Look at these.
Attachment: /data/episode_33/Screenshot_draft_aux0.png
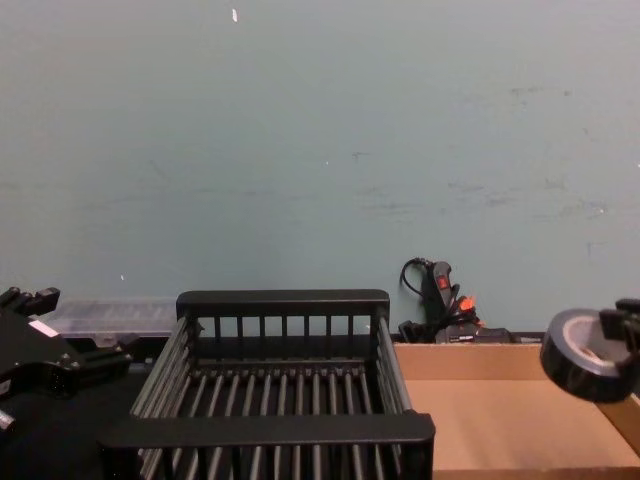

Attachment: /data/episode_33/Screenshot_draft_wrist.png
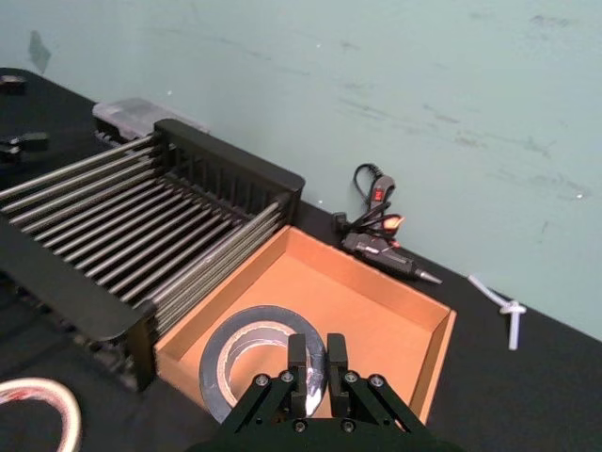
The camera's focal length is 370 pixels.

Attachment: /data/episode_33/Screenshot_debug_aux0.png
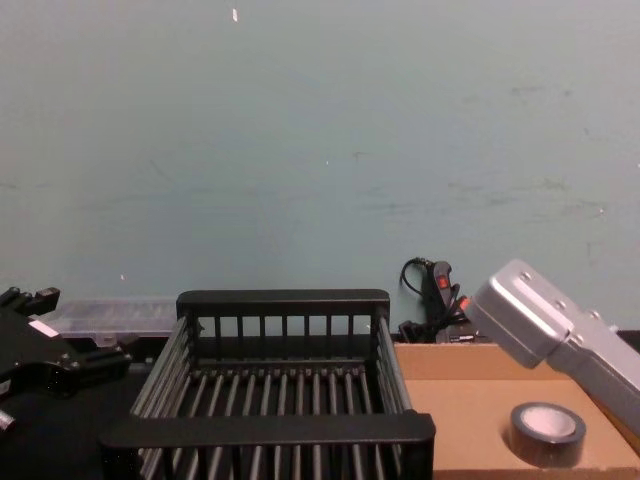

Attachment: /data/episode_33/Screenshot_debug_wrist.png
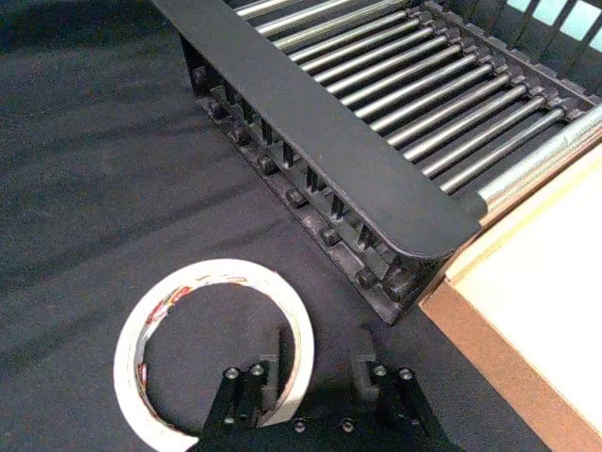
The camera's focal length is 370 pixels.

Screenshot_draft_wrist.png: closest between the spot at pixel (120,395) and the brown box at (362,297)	The spot at pixel (120,395).
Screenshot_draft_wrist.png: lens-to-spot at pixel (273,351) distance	0.341 meters.
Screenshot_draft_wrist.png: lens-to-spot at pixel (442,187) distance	0.431 meters.
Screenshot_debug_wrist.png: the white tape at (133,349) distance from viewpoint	0.173 meters.
